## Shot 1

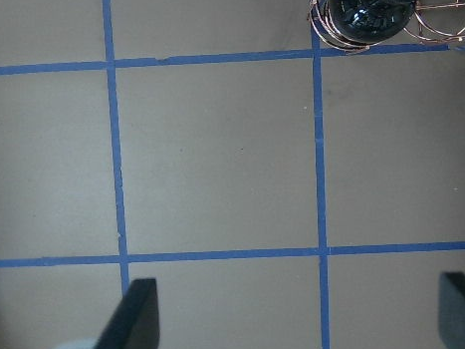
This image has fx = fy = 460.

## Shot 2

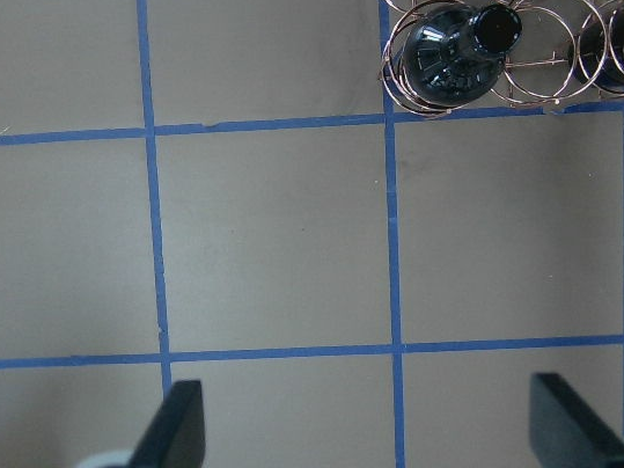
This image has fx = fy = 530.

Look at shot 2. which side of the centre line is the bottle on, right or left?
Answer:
right
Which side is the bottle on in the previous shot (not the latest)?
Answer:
right
